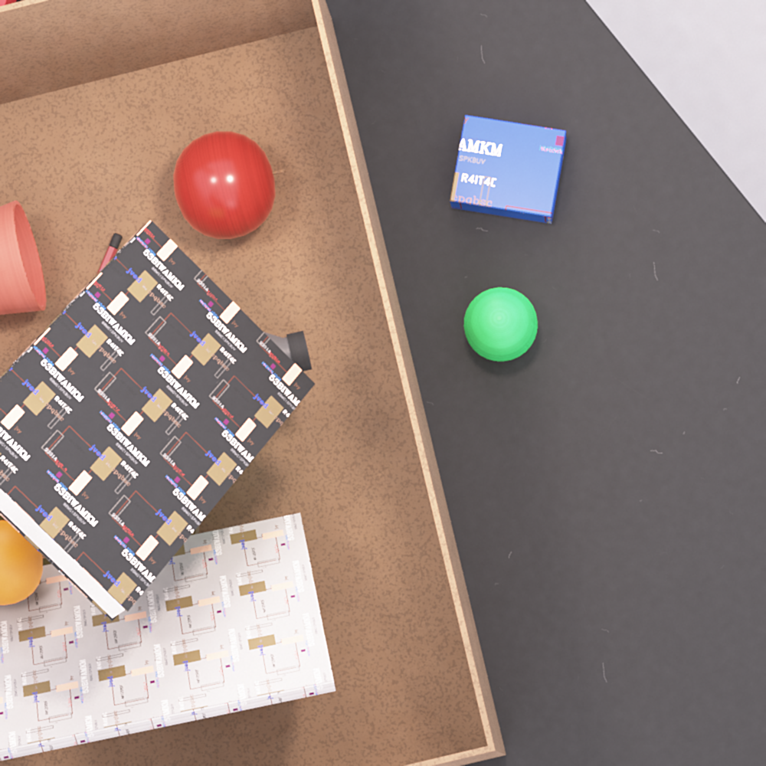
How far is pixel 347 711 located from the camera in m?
2.052

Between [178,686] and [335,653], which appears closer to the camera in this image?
[178,686]

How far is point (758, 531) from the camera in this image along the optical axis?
80.77 inches

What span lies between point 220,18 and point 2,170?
0.739 feet

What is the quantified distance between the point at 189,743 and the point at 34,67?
0.537 metres

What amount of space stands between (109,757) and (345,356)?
0.361 metres

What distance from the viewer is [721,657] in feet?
6.690

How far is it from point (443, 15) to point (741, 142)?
935 mm

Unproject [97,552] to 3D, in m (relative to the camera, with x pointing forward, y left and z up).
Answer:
(1.810, 0.193, -0.115)

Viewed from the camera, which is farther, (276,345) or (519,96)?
(519,96)

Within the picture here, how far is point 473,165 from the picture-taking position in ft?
6.840

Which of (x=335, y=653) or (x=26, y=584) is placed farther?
(x=335, y=653)

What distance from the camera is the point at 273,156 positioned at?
2.123 metres

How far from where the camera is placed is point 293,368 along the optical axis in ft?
6.403

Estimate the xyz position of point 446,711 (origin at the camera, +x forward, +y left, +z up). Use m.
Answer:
(2.047, -0.048, -0.251)

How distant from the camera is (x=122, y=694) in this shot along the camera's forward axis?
6.101ft

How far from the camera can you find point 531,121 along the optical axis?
6.936ft
